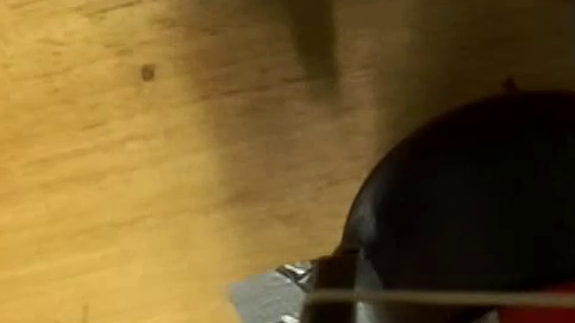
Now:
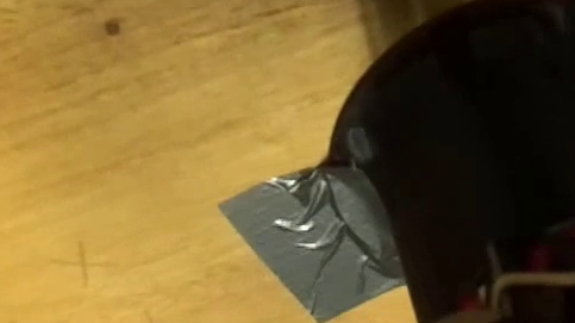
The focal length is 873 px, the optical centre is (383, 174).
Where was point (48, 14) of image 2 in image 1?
[92, 51]
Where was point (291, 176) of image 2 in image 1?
[301, 265]
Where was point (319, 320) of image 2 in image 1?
out of view
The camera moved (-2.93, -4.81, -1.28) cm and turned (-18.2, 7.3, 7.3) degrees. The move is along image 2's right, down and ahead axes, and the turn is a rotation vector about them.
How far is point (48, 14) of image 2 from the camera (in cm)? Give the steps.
In image 1: (92, 51)
Lens distortion: small
Corrected for the turn = (92, 51) rotated by (18.2, -7.3, -7.3) degrees = (-110, -218)
Parallax in y = -218 − 14 = -232 px
Pixels from centre = -218 − 174 = -392 px
Depth = (focal length × move down − pixels from centre × move ahead) ÷ parallax = (873 × (-4.81) − (-392) × (-1.28)) ÷ (-232) = (-4199.13 − 501.76) ÷ (-232) = -4700.89 ÷ (-232) = 20.3 cm
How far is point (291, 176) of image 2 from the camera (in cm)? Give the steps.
In image 1: (301, 265)
Lens distortion: small
Corrected for the turn = (301, 265) rotated by (18.2, -7.3, -7.3) degrees = (179, 1)
Parallax in y = 1 − 176 = -175 px
Pixels from centre = 1 − 174 = -173 px
Depth = (focal length × move down − pixels from centre × move ahead) ÷ parallax = (873 × (-4.81) − (-173) × (-1.28)) ÷ (-175) = (-4199.13 − 221.44) ÷ (-175) = -4420.57 ÷ (-175) = 25.3 cm
